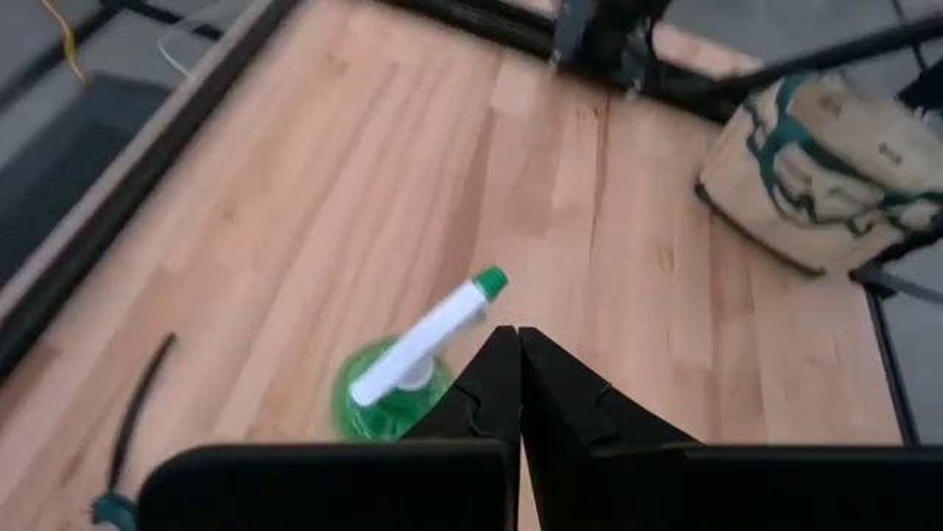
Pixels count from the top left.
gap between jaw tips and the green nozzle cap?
13cm

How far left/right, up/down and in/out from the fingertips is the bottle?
Left 5cm, down 7cm, forward 10cm

